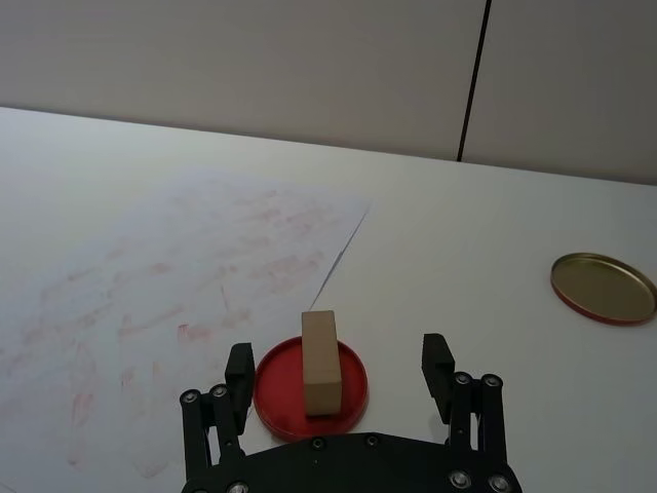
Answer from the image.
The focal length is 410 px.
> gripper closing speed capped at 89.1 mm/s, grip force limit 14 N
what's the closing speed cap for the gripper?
89.1 mm/s
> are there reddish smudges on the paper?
Yes, lots of them
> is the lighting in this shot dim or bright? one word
Dim
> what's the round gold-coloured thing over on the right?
It looks like a shallow metal jar lid lying with its inside facing up.
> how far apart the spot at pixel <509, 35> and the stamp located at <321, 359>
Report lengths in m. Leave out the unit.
0.310
